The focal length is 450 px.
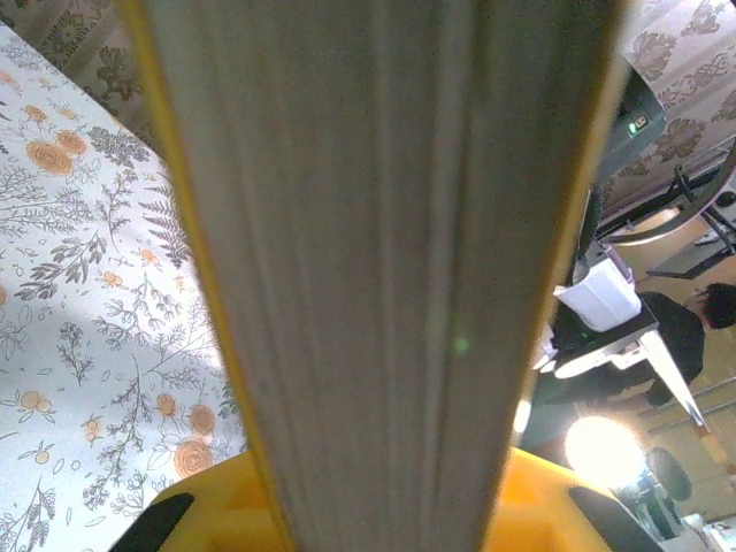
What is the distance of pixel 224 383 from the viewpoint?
475mm

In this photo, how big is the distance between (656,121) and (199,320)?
447mm

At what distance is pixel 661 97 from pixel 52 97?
768 millimetres

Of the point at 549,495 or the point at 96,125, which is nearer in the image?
the point at 549,495

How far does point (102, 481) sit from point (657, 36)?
76.9 centimetres

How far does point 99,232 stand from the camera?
44.6cm

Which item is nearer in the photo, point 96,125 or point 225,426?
point 225,426

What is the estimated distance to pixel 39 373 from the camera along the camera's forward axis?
1.099ft

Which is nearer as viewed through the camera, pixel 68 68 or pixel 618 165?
pixel 618 165

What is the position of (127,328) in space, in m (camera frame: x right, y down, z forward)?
(-0.229, 0.048, 0.415)

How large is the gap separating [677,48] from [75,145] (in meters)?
0.744

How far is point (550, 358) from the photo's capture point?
474mm

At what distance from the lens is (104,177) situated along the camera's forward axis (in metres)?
0.489

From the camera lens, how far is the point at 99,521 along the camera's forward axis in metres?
0.316

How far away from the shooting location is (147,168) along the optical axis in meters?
0.555

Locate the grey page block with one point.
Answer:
[391, 277]

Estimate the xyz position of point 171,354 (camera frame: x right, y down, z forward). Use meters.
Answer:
(-0.197, 0.077, 0.440)

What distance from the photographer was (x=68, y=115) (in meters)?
0.494
